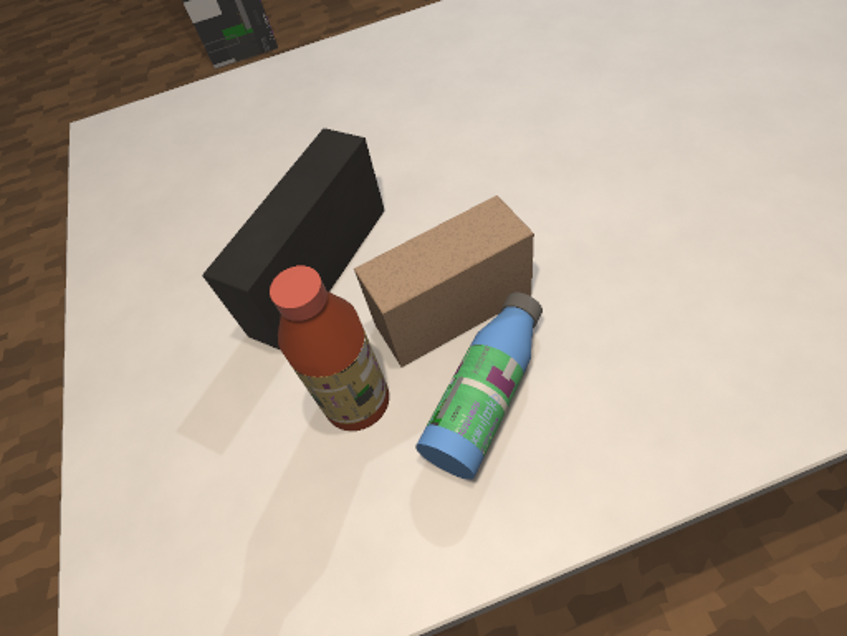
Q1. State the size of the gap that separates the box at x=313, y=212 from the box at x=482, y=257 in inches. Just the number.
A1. 2.2

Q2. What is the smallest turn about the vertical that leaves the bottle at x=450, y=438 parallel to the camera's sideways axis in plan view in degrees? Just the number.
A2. 62

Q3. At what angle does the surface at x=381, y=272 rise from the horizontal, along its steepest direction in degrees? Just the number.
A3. 0

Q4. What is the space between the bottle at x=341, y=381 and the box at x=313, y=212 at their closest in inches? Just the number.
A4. 2.0

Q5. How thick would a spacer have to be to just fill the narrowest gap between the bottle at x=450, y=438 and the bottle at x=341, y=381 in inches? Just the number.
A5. 1.7

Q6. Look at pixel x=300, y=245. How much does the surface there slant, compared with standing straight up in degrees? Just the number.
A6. 0

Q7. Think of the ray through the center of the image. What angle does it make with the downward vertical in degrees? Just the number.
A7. 34

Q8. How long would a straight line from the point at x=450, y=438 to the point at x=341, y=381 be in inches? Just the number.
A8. 3.2

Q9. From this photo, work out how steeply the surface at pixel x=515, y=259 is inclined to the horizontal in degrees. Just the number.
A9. 90

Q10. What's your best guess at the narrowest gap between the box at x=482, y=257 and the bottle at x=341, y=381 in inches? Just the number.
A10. 0.7

